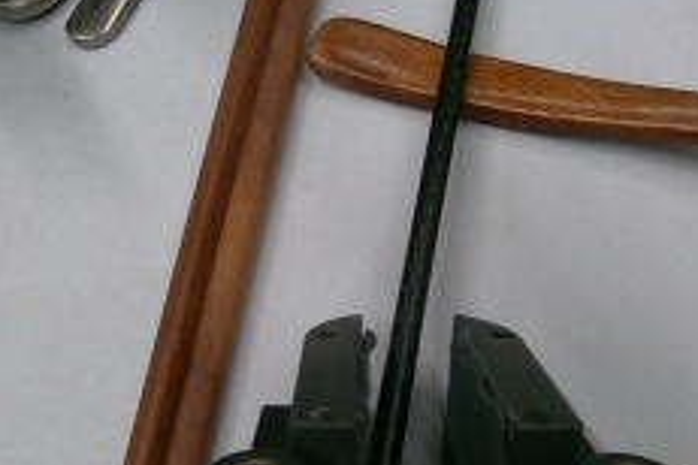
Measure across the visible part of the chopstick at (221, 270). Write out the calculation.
Real size: about 1.3 cm
Edge pixels: (180, 260), (248, 277)
Size in the image = sqrt((248 - 180)^2 + (277 - 260)^2) = 70 px
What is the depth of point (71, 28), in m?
0.16
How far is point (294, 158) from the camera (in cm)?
13.9
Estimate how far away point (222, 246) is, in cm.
12.3
